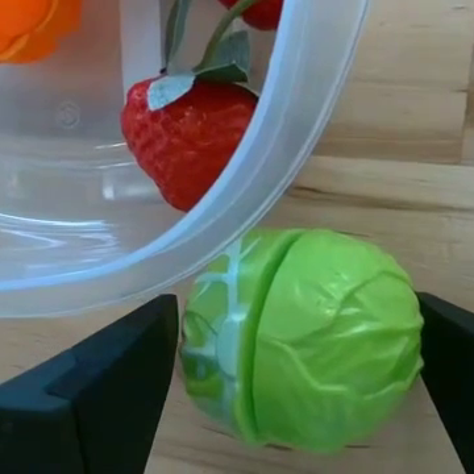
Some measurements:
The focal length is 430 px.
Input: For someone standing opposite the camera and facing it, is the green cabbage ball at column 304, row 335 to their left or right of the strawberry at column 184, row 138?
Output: left
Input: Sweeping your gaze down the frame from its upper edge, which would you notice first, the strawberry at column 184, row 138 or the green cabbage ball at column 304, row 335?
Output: the strawberry
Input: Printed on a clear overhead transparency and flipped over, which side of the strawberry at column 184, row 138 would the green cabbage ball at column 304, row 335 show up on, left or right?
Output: left
